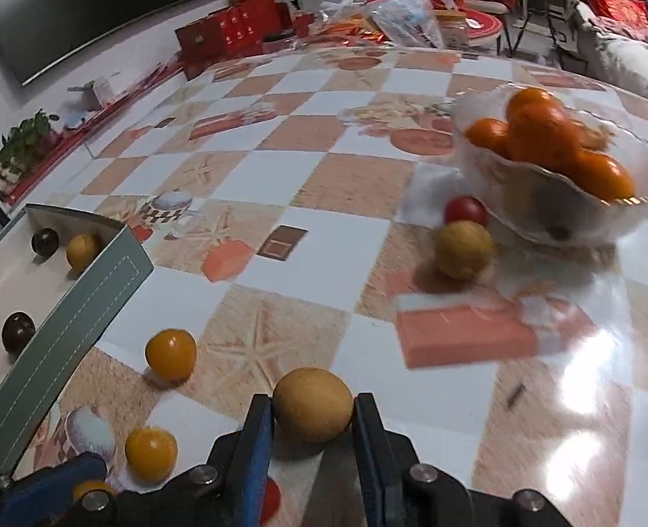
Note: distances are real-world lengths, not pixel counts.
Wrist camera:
**Question:** What is the direct line distance between the point at (261,212) and the point at (283,315)?
**Answer:** 8.2 cm.

**Question:** For this image, determine the depth of the point at (449,363).
**Answer:** 13.2 cm.

**Question:** camera to the point at (283,315) distance pls
**Answer:** 16.3 cm.

**Question:** Where along the depth axis is the point at (261,212), counting from the camera?
**Answer:** 22.0 cm.

**Question:** Quick check: how far is the point at (453,350) from the point at (118,82)?
**Answer:** 239.3 cm.

**Question:** Depth check: which is nearer the camera, the point at (104,453) or the point at (447,94)?
**Answer:** The point at (104,453).

**Question:** Which one is more in the foreground, the point at (118,82) or the point at (453,350)?
**Answer:** The point at (453,350).

